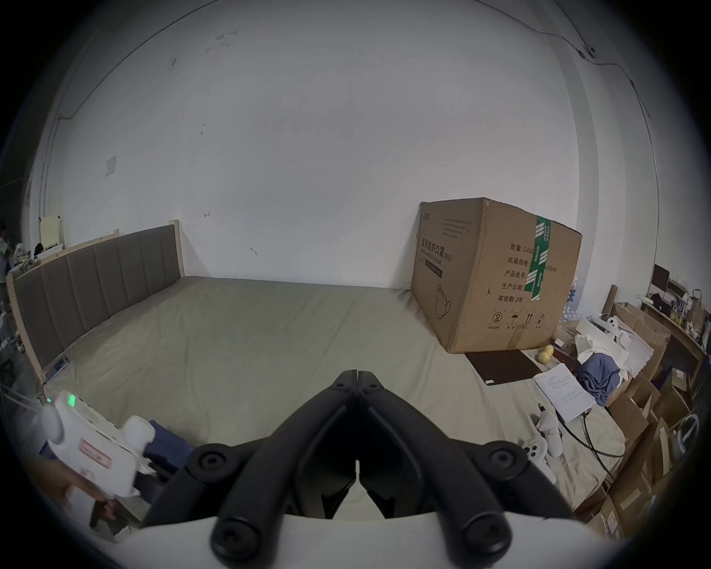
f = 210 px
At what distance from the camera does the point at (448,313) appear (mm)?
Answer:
677
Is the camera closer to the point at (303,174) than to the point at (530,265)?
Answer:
nope
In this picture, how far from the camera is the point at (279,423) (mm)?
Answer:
355
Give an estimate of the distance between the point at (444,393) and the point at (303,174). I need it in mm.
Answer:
1134
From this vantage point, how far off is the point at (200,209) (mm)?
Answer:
1030
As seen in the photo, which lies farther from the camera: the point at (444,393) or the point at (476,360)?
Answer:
point at (476,360)
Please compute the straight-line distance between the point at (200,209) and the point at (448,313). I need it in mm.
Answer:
1448
